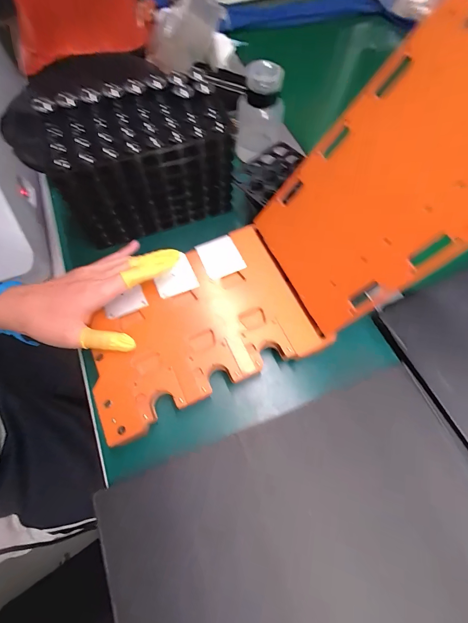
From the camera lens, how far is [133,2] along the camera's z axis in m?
0.458

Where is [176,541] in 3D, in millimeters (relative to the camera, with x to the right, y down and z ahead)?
(-54, 217, 276)

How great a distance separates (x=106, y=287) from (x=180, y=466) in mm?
200

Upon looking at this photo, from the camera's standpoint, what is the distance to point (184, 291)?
33.2 cm

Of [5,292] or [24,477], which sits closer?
[5,292]

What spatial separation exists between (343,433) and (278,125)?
0.438 meters

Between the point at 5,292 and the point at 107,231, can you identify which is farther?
the point at 107,231

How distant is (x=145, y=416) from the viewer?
0.277 meters

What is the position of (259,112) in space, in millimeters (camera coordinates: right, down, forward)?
(34, -263, 383)

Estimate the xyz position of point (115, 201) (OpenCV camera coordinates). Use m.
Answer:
(-0.137, -0.128, 0.335)

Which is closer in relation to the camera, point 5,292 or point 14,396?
point 5,292

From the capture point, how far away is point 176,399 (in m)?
0.283

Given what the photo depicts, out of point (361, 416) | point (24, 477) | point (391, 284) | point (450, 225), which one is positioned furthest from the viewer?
point (24, 477)

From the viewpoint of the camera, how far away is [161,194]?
13.70 inches

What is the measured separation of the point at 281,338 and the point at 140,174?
9.14 inches

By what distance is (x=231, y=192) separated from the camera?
0.395 metres

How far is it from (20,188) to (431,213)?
692 mm

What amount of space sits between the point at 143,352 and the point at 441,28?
14.28 inches

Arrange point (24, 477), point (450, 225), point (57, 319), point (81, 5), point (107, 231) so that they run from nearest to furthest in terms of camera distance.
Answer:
point (450, 225) → point (57, 319) → point (107, 231) → point (24, 477) → point (81, 5)

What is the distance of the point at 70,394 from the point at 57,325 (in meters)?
0.258

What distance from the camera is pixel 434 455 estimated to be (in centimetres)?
29.5

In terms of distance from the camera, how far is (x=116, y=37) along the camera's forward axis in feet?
1.695

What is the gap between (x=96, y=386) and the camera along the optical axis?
28.6cm
